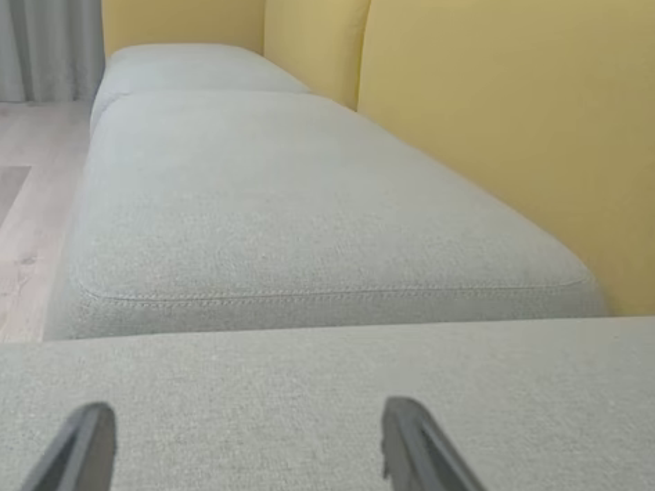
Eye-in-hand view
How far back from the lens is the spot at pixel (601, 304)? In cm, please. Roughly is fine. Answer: Close to 74 cm.
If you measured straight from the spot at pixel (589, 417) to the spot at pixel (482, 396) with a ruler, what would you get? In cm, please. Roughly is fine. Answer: That's roughly 6 cm.
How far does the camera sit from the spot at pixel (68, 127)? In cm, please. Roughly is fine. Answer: Around 297 cm.
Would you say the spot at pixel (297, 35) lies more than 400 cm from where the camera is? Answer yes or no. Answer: No
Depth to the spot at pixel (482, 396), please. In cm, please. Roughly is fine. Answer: Depth: 38 cm.
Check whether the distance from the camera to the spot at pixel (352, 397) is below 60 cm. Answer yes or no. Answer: Yes
